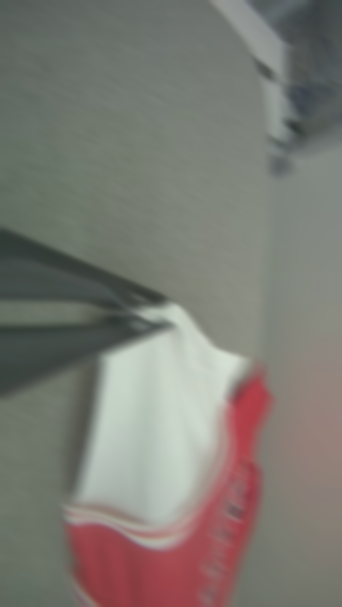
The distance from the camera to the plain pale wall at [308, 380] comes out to 44.6cm.
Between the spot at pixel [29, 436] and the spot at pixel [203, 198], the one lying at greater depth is the spot at pixel [203, 198].
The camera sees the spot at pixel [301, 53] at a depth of 87.3cm.
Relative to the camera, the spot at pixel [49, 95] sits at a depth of 13.3cm.
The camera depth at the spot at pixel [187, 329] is 13.5cm.
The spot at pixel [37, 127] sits 13.1cm from the camera.
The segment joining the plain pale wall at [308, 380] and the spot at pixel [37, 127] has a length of 52.7cm.
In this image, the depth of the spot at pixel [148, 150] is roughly 17.3cm.
